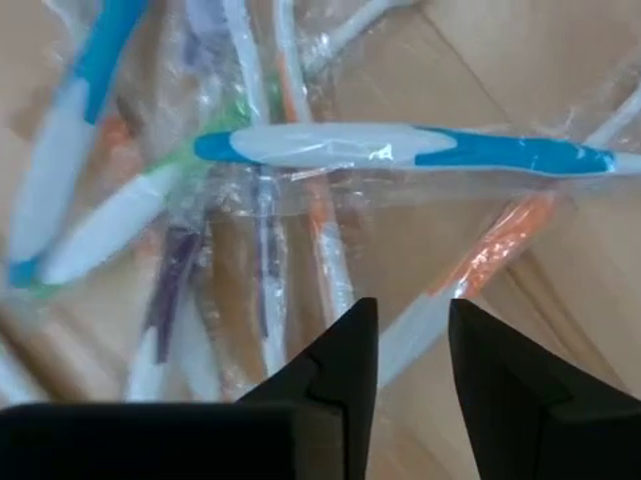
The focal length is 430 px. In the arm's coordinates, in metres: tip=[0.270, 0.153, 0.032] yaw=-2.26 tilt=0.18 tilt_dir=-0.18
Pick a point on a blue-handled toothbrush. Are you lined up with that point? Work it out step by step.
Blue-handled toothbrush: at (68, 131)
Spot straight below the gripper: (414, 268)
Error right in the picture ≈ -0.106 m
Error up in the picture ≈ 0.046 m
Picture right, in the arm's axes = (cos(yaw), sin(yaw)) = (cos(-2.26), sin(-2.26)) = (-0.636, -0.772)
Picture up, in the arm's axes = (-sin(yaw), cos(yaw)) = (0.772, -0.636)
Move = error right · picture right + error up · picture up = -0.106 · (-0.636, -0.772) + 0.046 · (0.772, -0.636) = (0.103, 0.053) m
Goal = tip + move = (0.270, 0.153) + (0.103, 0.053) = (0.373, 0.206) m
Distance to move = √(0.103² + 0.053²) = 0.116 m
Lined up (within 0.02 m)? 0.116 ≥ 0.02, so no
